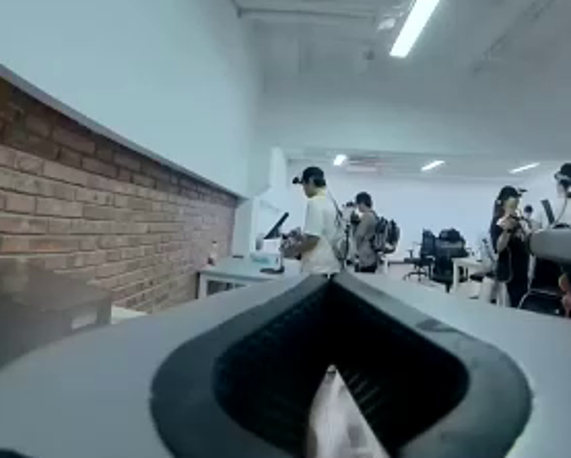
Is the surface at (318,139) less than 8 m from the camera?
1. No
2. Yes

2.

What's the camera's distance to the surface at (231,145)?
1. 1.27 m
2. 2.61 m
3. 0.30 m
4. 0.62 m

2.

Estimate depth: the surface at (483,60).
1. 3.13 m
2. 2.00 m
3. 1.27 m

1.

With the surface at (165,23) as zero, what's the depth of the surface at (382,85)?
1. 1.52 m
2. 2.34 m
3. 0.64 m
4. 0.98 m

2.

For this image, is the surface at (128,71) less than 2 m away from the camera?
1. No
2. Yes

2.

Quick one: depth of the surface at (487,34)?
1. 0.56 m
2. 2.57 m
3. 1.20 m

2.

